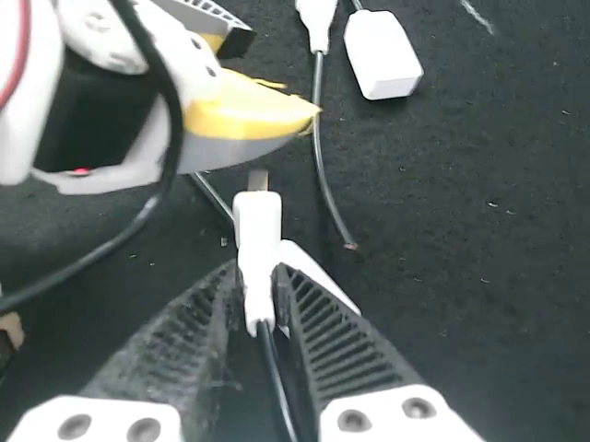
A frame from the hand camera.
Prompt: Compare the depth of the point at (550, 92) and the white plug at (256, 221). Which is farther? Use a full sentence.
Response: Of the point at (550, 92) and the white plug at (256, 221), the one with the larger depth is the point at (550, 92).

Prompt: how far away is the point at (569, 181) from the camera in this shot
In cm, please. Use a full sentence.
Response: The point at (569, 181) sits 24.8 centimetres from the camera.

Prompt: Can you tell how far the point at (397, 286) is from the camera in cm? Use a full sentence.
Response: In this image, the depth of the point at (397, 286) is roughly 21.5 centimetres.

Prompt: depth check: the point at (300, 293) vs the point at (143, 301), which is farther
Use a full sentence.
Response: Ranking the point at (300, 293) and the point at (143, 301) by depth, the farther comes out as the point at (143, 301).

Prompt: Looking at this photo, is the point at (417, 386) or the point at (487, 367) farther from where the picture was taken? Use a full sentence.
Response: Comparing the point at (417, 386) with the point at (487, 367), the object at greater depth is the point at (487, 367).

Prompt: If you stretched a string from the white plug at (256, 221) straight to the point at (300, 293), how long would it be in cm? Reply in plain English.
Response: Straight-line distance, the white plug at (256, 221) to the point at (300, 293): 2.5 centimetres.

